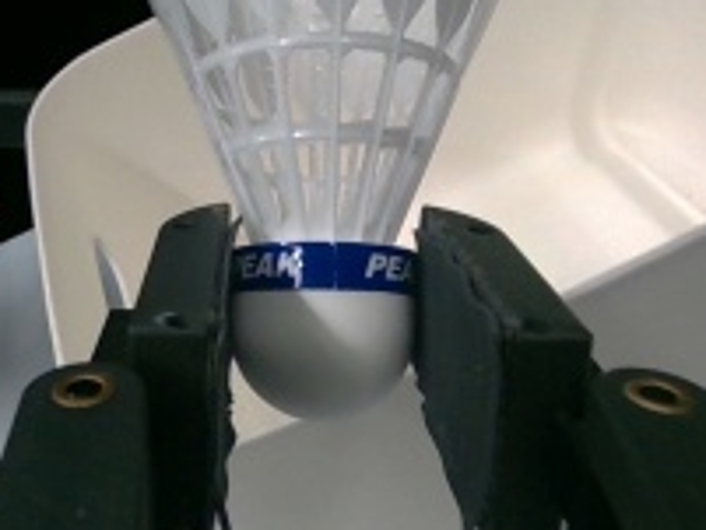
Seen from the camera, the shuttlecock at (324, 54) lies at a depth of 77 mm.
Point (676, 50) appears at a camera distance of 331 mm.
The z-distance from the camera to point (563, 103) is 372 mm.
